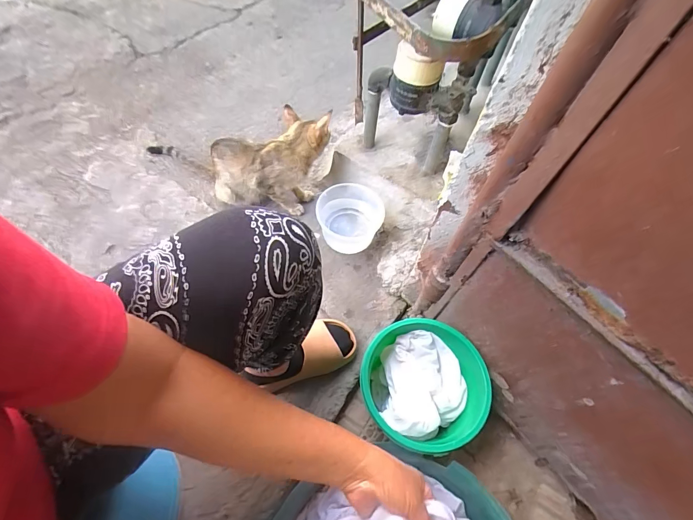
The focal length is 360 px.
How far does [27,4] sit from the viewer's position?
1.223m

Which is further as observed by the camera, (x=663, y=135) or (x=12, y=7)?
(x=12, y=7)

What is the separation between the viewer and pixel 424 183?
30.22 inches

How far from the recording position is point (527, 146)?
33.4cm

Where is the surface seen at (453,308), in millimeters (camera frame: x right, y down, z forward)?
(171, 78, 579)

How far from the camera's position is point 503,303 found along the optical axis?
0.481 m

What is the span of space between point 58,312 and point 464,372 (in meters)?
0.564

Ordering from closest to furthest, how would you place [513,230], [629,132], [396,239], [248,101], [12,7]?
[629,132] < [513,230] < [396,239] < [248,101] < [12,7]

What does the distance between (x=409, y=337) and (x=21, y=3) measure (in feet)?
5.550

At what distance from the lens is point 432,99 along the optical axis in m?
0.649

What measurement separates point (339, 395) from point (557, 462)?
0.365 metres

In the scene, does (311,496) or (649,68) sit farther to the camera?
(311,496)

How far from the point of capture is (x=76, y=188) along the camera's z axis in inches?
34.11

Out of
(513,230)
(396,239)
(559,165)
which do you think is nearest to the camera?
(559,165)

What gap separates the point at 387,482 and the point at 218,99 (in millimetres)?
1093

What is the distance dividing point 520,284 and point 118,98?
118.1 cm

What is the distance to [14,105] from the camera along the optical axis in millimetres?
1002

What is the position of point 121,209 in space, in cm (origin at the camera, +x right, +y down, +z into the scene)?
(-51.3, -11.5, 82.5)

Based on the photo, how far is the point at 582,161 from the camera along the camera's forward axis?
308 mm

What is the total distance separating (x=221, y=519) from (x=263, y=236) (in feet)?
1.654

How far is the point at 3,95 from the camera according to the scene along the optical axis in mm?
1007

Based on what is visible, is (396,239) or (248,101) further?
(248,101)

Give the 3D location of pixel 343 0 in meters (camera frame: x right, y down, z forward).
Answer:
(-0.012, -0.994, 1.384)
